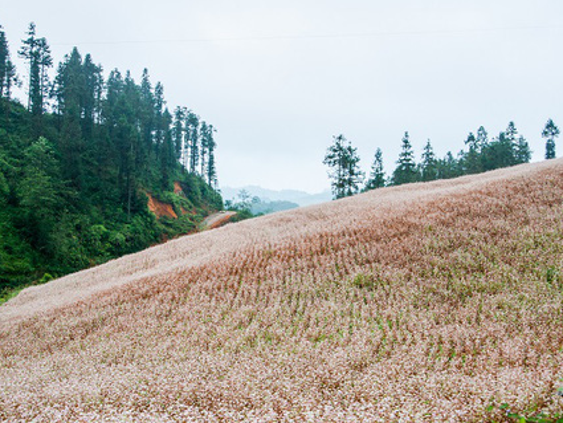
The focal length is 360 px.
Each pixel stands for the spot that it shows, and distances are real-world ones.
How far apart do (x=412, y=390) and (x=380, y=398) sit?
0.58 metres

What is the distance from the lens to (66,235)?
134 ft

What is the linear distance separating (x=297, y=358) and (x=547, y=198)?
14.3 metres

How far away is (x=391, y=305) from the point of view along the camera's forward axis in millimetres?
10571

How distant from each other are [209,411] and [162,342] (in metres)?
4.78

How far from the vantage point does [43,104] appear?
71559 millimetres

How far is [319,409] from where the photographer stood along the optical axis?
5681 millimetres

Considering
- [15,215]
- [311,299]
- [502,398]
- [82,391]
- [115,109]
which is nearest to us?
[502,398]

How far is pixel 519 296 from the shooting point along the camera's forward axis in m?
9.59

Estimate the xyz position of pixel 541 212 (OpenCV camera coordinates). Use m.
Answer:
(10.41, 0.01, 14.49)

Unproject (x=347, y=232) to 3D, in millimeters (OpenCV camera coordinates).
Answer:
(3315, 998, 18154)

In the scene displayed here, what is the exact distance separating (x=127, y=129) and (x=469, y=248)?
6108 centimetres

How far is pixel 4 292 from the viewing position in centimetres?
2753

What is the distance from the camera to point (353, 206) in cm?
2616

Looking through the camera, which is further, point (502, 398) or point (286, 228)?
point (286, 228)

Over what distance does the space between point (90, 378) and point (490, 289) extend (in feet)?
33.7

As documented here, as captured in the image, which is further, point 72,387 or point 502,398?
point 72,387

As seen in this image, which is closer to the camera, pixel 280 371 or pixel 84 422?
pixel 84 422

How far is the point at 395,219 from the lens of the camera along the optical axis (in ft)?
58.5

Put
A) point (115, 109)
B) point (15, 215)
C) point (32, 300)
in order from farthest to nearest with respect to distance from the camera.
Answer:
point (115, 109) → point (15, 215) → point (32, 300)

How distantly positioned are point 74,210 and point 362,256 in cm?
4509

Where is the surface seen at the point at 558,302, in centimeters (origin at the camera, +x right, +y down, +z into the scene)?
(665, 216, 885)

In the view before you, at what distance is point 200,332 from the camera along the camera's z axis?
1061 cm
